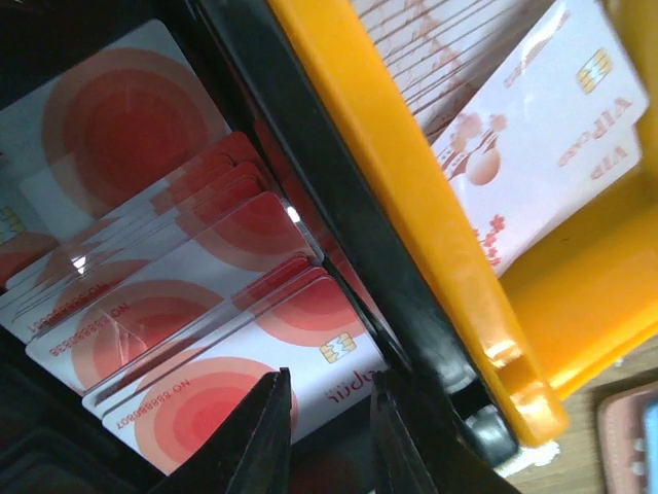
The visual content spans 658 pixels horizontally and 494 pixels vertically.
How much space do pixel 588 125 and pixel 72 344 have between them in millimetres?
180

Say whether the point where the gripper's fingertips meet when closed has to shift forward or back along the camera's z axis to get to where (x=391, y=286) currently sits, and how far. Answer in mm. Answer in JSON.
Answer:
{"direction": "back", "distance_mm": 24}

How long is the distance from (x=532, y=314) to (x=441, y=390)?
0.247 feet

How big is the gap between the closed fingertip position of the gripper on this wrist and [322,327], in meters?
0.037

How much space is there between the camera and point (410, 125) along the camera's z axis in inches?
2.62

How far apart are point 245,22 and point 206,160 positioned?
2.49 inches

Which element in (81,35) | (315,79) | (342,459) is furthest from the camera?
(342,459)

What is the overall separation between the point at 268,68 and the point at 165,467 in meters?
0.133

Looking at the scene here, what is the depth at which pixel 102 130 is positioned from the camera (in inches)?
4.66

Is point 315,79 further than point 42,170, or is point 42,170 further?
point 42,170

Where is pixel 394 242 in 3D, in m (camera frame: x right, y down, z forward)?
(0.012, -0.002, 0.070)

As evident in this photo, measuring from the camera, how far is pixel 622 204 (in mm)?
148

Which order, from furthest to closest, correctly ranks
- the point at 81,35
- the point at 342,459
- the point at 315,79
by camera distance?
the point at 342,459 → the point at 81,35 → the point at 315,79

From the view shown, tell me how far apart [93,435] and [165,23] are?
5.24 inches

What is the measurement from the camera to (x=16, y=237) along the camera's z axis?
11.9 cm

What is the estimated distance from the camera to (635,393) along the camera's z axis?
17.1cm

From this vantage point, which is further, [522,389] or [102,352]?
[102,352]

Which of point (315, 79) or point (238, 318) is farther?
point (238, 318)

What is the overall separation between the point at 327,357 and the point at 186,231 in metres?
0.061

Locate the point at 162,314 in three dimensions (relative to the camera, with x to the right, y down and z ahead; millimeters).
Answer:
(-51, 20, 126)

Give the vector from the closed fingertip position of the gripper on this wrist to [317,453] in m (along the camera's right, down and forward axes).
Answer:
(-0.004, 0.037, 0.046)

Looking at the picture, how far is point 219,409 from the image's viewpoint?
13.2 cm

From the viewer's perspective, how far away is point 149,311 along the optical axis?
12.5 centimetres

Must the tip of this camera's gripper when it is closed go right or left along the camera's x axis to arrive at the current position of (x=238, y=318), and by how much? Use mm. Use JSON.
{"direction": "left", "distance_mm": 29}

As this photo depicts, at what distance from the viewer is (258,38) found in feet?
0.210

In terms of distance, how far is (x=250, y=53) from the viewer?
64mm

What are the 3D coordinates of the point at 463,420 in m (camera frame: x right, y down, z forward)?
(0.026, 0.032, 0.076)
